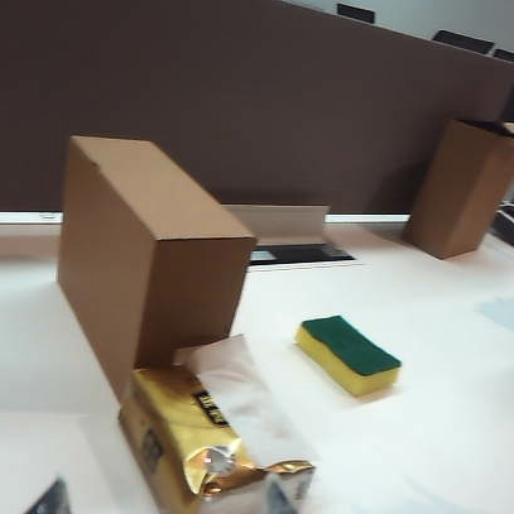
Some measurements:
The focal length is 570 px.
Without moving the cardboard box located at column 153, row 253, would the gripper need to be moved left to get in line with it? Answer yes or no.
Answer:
yes
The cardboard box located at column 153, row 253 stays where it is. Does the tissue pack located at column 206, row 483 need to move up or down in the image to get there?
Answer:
up
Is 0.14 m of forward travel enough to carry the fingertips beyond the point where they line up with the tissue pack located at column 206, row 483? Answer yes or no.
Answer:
no
